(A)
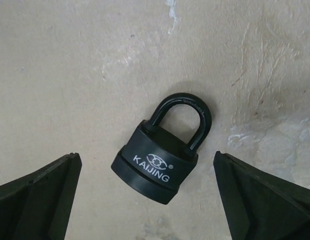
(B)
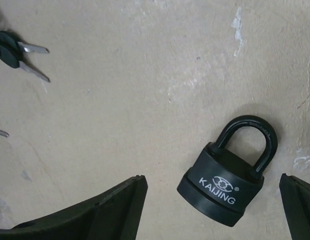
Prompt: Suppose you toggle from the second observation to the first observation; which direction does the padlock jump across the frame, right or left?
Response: left

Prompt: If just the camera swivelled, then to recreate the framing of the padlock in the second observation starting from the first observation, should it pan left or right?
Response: left

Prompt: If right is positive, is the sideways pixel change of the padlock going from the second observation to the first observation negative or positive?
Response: negative

